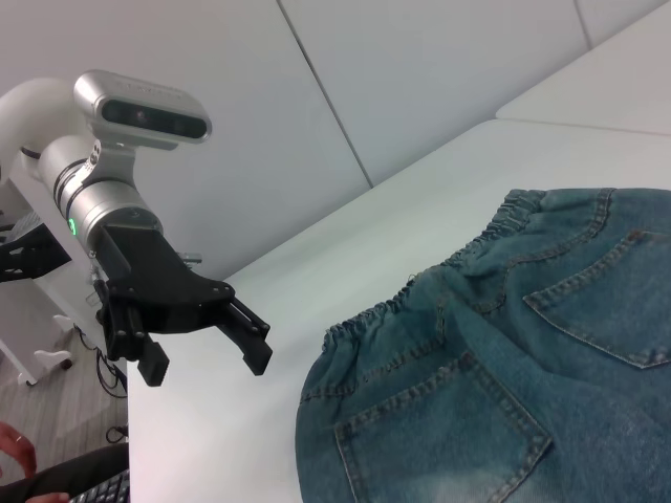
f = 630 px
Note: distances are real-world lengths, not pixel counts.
Operator: So how far is pixel x=579, y=358 from pixel x=434, y=45? Answer in a sentence.
Robot: Taking depth into account, pixel x=579, y=358 and pixel x=434, y=45 are 0.566 meters apart.
Operator: Ranking pixel x=579, y=358 and pixel x=604, y=85 by distance from the camera, which comes out farther? Answer in a sentence.
Robot: As for pixel x=579, y=358 and pixel x=604, y=85, the farther away is pixel x=604, y=85.
Operator: How far back from the lens is pixel x=532, y=146? Answer in a sentence.
Robot: The distance from the camera to pixel x=532, y=146 is 0.750 meters.
Operator: I'd like to know the distance between pixel x=278, y=90 and pixel x=604, y=85. Answer in a sentence.
Robot: As the crow flies, pixel x=278, y=90 to pixel x=604, y=85 is 0.410 meters.
